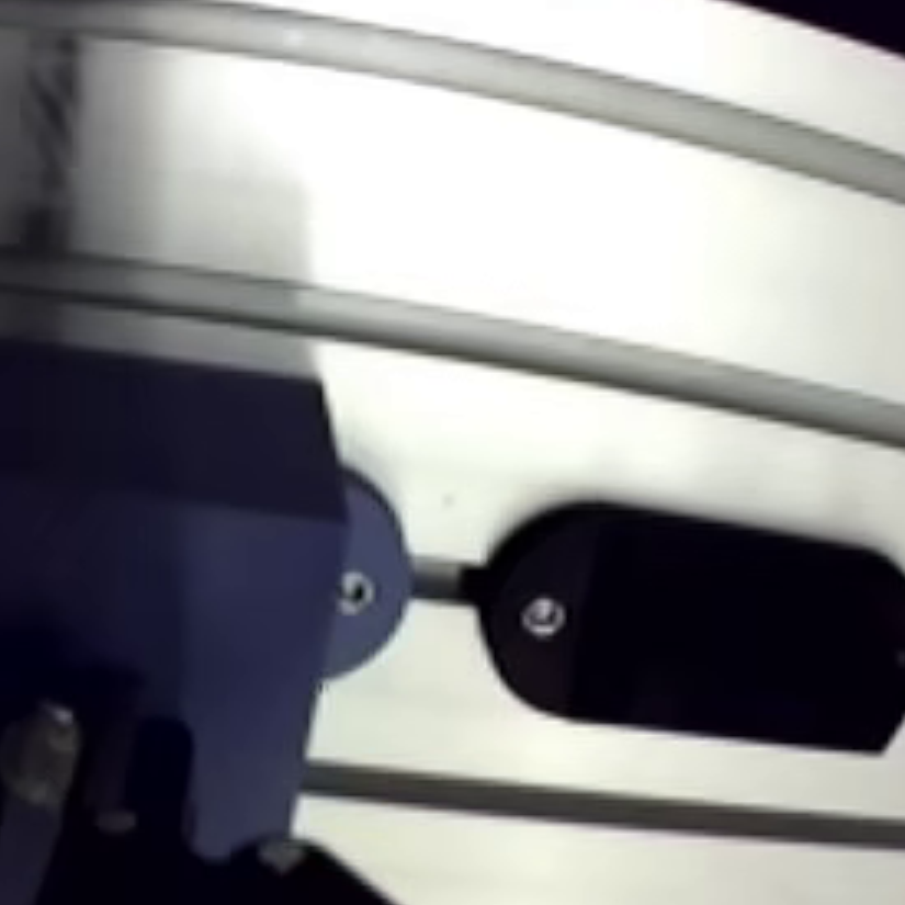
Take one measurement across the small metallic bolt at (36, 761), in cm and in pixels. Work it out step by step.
Real size ≈ 1.4 cm
Opposite edges: (25, 800), (53, 701)
Apparent size = √((53 − 25)² + (800 − 701)²) = 103 px
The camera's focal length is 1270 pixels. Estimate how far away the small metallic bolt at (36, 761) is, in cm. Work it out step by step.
Distance = focal length × real size / apparent size = 1270 × 1.4 / 103 = 17.3 cm
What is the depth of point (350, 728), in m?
0.267
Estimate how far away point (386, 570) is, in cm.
23.9
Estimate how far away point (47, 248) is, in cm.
22.2
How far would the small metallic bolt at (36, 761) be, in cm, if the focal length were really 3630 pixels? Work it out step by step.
Distance = focal length × real size / apparent size = 3630 × 1.4 / 103 = 49.3 cm
